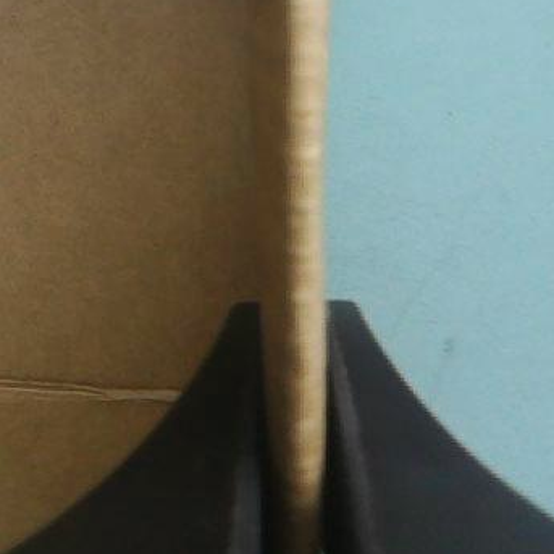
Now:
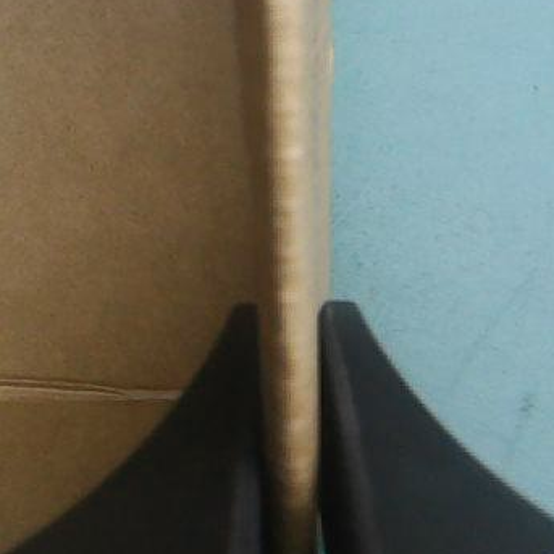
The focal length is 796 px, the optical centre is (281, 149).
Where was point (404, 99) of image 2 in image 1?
[352, 118]
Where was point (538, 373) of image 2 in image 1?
[457, 323]
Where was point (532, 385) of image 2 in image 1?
[453, 332]
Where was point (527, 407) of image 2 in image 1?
[449, 349]
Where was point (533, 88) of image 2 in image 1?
[449, 112]
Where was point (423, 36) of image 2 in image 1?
[366, 72]
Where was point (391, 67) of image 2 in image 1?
[342, 94]
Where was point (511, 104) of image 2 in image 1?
[433, 123]
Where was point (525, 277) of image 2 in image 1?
[446, 251]
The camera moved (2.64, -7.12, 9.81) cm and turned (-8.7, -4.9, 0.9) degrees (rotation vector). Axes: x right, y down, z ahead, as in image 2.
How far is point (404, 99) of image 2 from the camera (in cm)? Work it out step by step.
Same point in image 1: (352, 118)
Lens distortion: small
With the camera's turn undone = (352, 118) rotated by (8.7, 4.9, -0.9) degrees = (422, -8)
Parallax in y = -8 - 99 = -107 px
Pixels from centre = -8 - 149 = -157 px
Depth = (focal length · move down - pixels from centre · move ahead) / parallax = (796 · (-7.12) - (-157) · 9.81) / (-107) = (-5667.52 - (-1540.17)) / (-107) = -4127.35 / (-107) = 38.6 cm
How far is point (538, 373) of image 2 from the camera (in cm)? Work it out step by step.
Same point in image 1: (457, 323)
Lens distortion: small
With the camera's turn undone = (457, 323) rotated by (8.7, 4.9, -0.9) degrees = (527, 199)
Parallax in y = 199 - 373 = -174 px
Pixels from centre = 199 - 149 = 50 px
Depth = (focal length · move down - pixels from centre · move ahead) / parallax = (796 · (-7.12) - 50 · 9.81) / (-174) = (-5667.52 - 490.5) / (-174) = -6158.02 / (-174) = 35.4 cm
